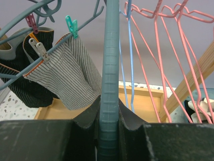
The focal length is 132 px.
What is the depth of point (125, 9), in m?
0.404
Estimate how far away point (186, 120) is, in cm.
54.6
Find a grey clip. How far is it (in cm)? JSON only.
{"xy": [38, 48], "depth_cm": 25.1}
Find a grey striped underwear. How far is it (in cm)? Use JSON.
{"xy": [67, 74], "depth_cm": 34.0}
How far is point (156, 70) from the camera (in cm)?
62.6
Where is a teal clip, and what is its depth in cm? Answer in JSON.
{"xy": [72, 25], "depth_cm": 29.7}
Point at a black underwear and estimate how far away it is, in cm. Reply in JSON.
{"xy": [19, 89], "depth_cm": 36.6}
